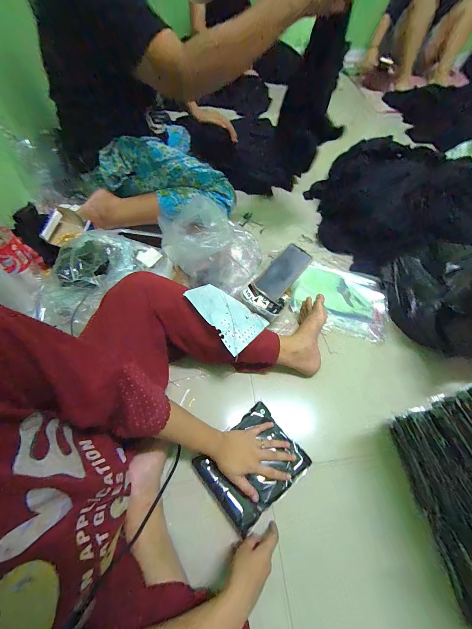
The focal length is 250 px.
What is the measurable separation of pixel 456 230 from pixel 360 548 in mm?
813

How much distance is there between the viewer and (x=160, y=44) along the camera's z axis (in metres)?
0.499

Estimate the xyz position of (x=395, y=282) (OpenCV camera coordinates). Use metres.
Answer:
(0.438, -0.087, 0.708)

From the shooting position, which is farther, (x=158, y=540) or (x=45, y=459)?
(x=158, y=540)

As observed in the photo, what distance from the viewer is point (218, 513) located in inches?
18.11

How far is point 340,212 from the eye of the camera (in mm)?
875

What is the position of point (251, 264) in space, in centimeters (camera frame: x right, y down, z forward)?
(4.3, -13.9, 72.5)

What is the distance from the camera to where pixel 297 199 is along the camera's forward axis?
3.323ft

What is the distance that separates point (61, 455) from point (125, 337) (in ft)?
0.864

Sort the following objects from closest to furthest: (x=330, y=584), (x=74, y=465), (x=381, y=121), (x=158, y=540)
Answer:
(x=74, y=465) < (x=158, y=540) < (x=330, y=584) < (x=381, y=121)

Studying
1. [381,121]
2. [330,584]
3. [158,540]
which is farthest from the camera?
[381,121]

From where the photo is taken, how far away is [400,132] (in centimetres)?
142.1

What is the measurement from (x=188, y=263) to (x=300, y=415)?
50.9 cm

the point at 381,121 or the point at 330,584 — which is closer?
the point at 330,584

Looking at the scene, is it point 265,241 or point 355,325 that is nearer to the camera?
point 355,325

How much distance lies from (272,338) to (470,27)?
2438 mm

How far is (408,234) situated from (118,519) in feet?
3.135

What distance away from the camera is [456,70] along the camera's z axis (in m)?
1.823

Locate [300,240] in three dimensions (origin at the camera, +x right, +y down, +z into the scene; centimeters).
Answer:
(21.9, -25.0, 88.4)

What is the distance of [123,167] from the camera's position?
0.724m

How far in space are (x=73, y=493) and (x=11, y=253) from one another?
1.729 feet

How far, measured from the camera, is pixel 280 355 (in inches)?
22.69

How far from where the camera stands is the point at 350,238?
859 millimetres
